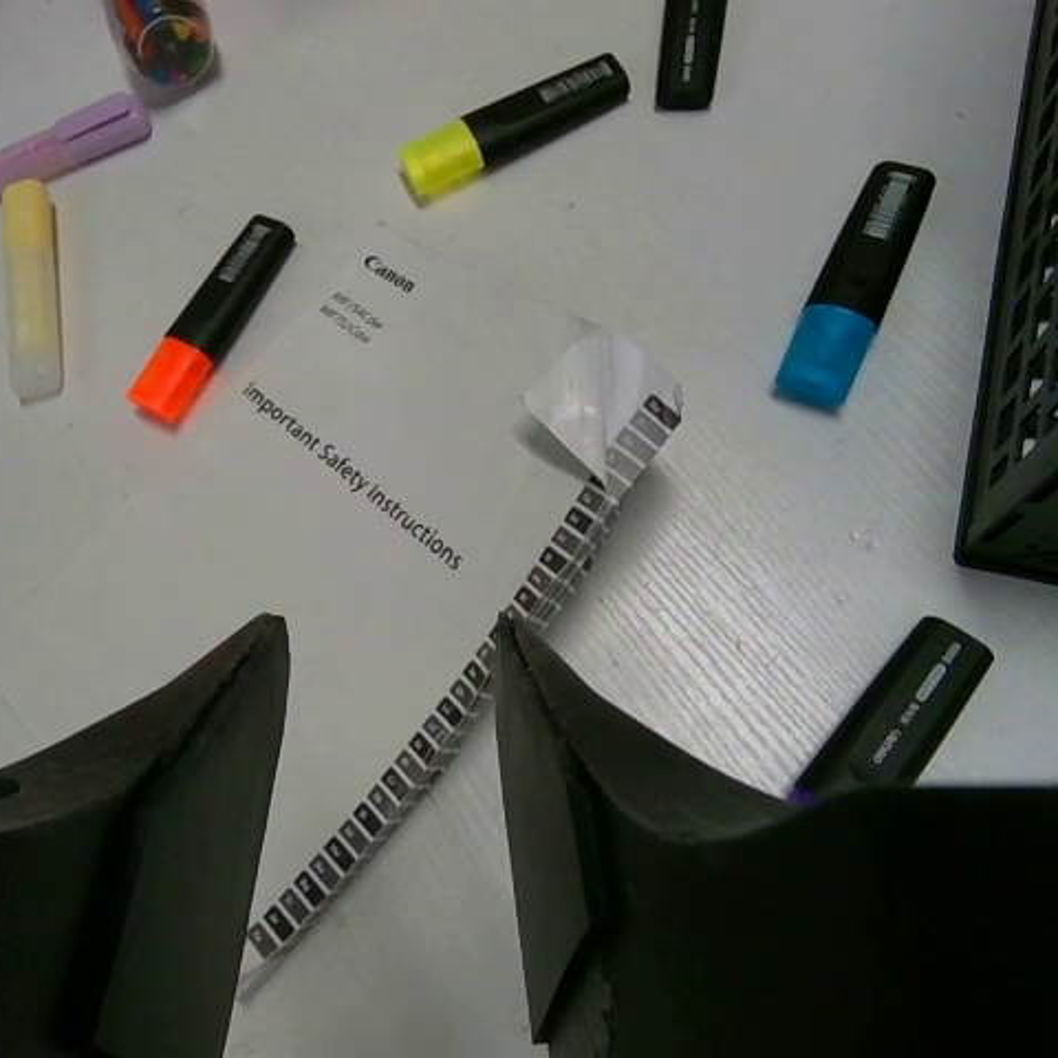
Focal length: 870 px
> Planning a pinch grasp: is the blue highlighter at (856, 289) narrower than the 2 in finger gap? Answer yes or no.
yes
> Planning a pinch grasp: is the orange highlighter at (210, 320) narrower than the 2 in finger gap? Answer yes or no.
yes
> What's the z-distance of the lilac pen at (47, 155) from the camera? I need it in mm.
about 440 mm
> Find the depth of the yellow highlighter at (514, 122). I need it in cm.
about 37.8 cm
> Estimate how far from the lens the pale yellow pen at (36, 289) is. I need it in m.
about 0.410 m
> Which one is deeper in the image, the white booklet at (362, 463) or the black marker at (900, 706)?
the white booklet
